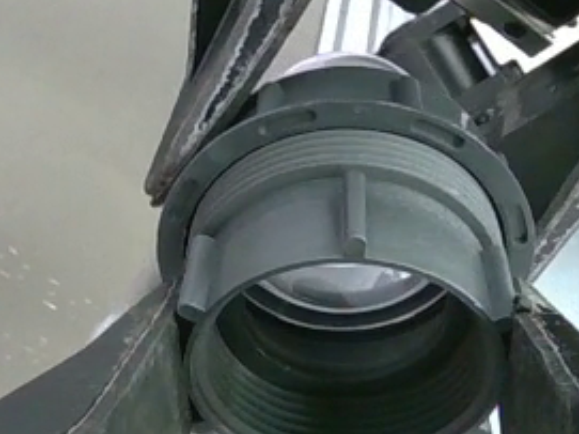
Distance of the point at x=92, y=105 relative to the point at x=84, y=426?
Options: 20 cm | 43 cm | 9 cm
43 cm
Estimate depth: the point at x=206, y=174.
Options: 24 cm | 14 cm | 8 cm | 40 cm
14 cm
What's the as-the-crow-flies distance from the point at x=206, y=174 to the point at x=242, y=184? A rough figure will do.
1 cm
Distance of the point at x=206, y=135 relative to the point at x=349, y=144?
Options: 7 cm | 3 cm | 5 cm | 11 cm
3 cm
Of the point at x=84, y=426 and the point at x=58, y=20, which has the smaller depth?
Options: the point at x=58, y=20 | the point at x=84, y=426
the point at x=84, y=426
